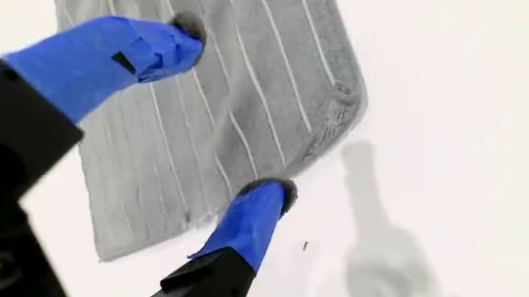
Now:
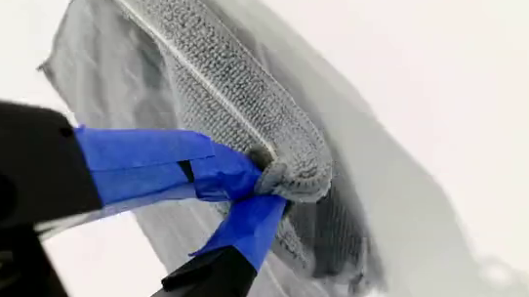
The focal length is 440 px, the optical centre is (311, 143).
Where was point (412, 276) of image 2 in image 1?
[404, 115]
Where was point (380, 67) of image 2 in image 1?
out of view
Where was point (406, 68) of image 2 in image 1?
out of view
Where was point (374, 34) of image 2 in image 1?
out of view
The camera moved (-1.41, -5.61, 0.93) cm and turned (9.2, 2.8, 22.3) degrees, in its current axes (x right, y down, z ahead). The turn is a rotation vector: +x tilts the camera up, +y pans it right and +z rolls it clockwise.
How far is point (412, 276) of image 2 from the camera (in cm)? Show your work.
Match in image 1: (404, 115)
Lens distortion: small
With the camera's turn undone = (404, 115) rotated by (-9.2, -2.8, -22.3) degrees = (378, 155)
Parallax in y = 155 − 276 = -121 px
Pixels from centre = 155 − 143 = 12 px
Depth = (focal length × move down − pixels from centre × move ahead) / parallax = (440 × (-5.61) − 12 × 0.93) / (-121) = (-2468.4 − 11.16) / (-121) = -2479.56 / (-121) = 20.5 cm
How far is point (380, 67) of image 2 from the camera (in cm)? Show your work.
Match in image 1: out of view, so can't triangulate
Estimated depth ≈ 20.9 cm
